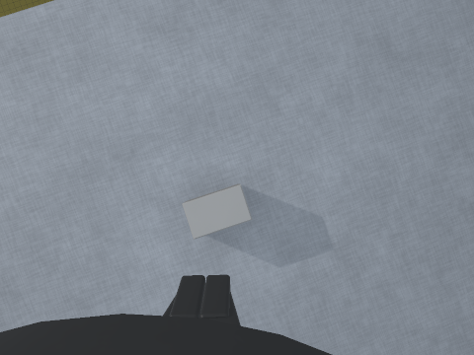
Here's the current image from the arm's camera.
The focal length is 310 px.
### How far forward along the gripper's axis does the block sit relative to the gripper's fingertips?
17.4 cm

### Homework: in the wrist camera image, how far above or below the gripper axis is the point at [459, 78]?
9.3 cm up

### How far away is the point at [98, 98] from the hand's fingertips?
27.5 cm

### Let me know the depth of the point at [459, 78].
34.3 cm

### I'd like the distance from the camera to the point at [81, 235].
31.3 cm

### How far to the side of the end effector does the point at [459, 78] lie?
25.5 cm to the right

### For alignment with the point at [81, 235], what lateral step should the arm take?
14.3 cm to the left

